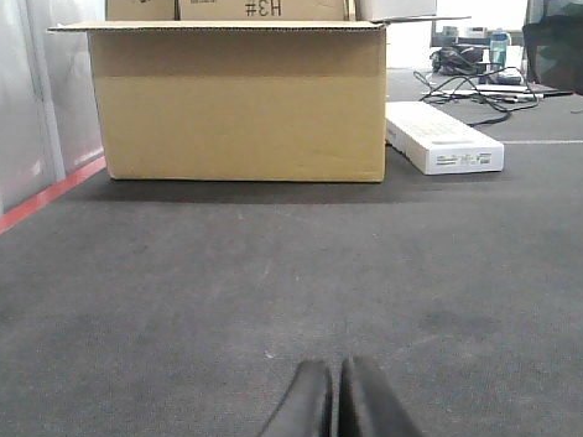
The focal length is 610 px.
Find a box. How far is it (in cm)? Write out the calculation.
Location: (235, 100)
Endpoints: (97, 102), (384, 102)
Size in pixels = 384 - 97 = 287 px
Actual size ≈ 43.6 cm
Distance from the camera = focal length × actual size / size in pixels = 610 × 43.6 / 287 = 92.7 cm
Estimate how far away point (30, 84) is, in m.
0.977
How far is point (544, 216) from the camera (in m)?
0.812
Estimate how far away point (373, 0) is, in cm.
82.3
